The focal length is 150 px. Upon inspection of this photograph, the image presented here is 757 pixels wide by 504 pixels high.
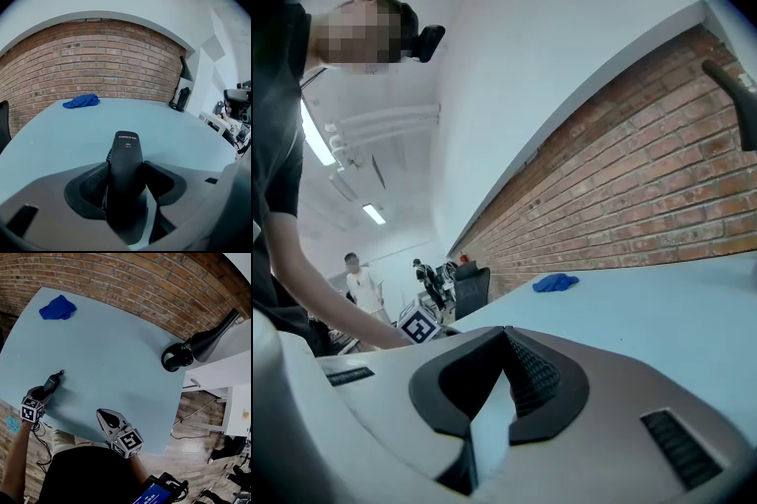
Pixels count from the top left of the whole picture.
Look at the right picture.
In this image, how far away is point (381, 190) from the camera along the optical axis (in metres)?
2.452

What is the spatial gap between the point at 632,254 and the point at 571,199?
1.193 feet

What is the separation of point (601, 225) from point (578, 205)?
136mm

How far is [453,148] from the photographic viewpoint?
126.2cm

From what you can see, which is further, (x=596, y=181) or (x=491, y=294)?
(x=491, y=294)

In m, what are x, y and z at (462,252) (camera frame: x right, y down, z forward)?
(-0.840, 0.011, 2.860)

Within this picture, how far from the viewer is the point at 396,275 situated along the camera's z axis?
13.235 ft

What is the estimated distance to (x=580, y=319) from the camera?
0.375 m

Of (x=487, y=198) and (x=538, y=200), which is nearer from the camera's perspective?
(x=538, y=200)

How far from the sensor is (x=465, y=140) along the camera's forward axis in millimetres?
1028

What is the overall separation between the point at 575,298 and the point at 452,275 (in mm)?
2481

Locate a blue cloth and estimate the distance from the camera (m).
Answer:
(556, 282), 0.614 m

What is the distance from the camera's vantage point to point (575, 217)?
667 millimetres

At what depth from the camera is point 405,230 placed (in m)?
4.136

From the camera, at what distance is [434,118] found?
4.444 ft

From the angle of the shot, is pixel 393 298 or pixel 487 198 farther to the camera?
pixel 393 298

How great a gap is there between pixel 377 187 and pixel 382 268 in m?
2.714

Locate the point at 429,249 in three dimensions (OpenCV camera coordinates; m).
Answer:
(-2.356, -0.072, 4.380)
